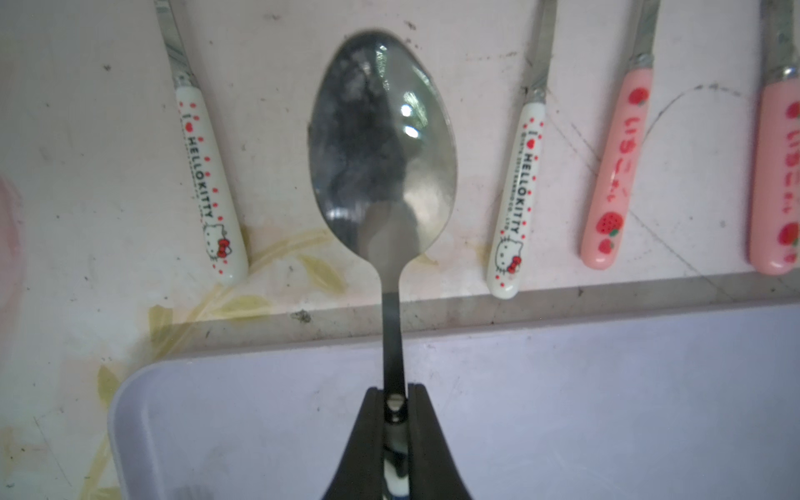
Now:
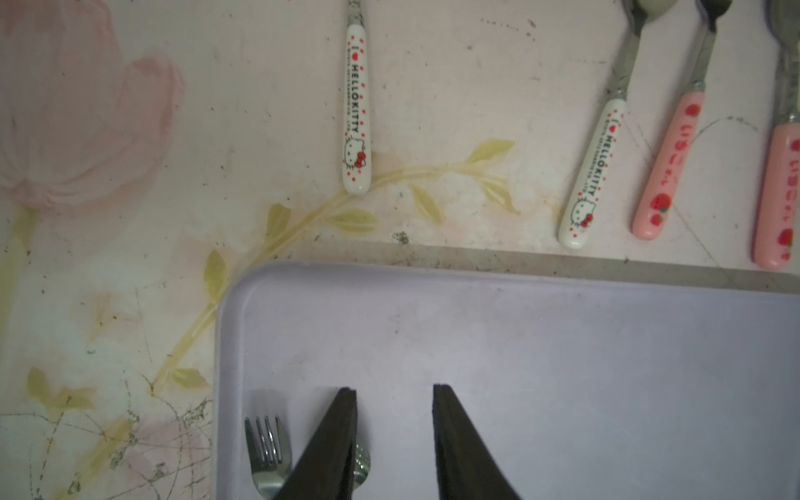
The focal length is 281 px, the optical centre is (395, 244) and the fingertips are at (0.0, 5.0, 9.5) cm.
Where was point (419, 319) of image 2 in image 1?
[341, 392]
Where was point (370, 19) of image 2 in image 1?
[208, 70]
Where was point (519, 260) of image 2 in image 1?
[446, 316]
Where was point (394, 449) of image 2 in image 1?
out of view
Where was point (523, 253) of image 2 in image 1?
[451, 305]
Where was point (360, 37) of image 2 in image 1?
[191, 101]
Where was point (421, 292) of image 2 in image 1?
[337, 364]
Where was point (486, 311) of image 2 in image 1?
[418, 372]
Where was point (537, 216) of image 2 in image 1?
[458, 261]
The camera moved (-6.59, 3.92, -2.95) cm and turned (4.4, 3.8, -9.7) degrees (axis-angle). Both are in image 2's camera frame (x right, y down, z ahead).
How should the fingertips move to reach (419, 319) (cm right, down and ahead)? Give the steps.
Match in image 1: (341, 392)
Lens distortion: small
With the camera's turn undone = (341, 392) rotated by (-4.4, -3.8, 9.7) degrees = (291, 410)
Parallax in x = 291 − 419 = -128 px
Pixels from centre = 291 − 395 = -104 px
Depth = (focal length × move right − pixels from centre × move ahead) ÷ parallax = (281 × (-6.59) − (-104) × (-2.95)) ÷ (-128) = (-1851.79 − 306.8) ÷ (-128) = -2158.59 ÷ (-128) = 16.9 cm
Right of the camera ≈ 1.4 cm
Down from the camera ≈ 4.2 cm
From the fingertips = (right, down, depth) − fingertips = (1.4, 4.2, 16.9) − (0.0, 5.0, 9.5) = (1.4, -0.8, 7.4) cm
If I closed now, would that point be between the fingertips? no
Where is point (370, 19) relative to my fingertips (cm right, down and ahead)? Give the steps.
Match in image 1: (208, 70)
Lens distortion: small
With the camera's turn undone = (208, 70) rotated by (-4.4, -3.8, 9.7) degrees = (221, 62)
Parallax in x = 221 − 370 = -149 px
Pixels from centre = 221 − 395 = -174 px
Depth = (focal length × move right − pixels from centre × move ahead) ÷ parallax = (281 × (-6.59) − (-174) × (-2.95)) ÷ (-149) = (-1851.79 − 513.3) ÷ (-149) = -2365.09 ÷ (-149) = 15.9 cm
Right of the camera ≈ -1.4 cm
Down from the camera ≈ -12.0 cm
From the fingertips = (right, down, depth) − fingertips = (-1.4, -12.0, 15.9) − (0.0, 5.0, 9.5) = (-1.4, -17.0, 6.4) cm
If I closed now, would that point be between the fingertips? no
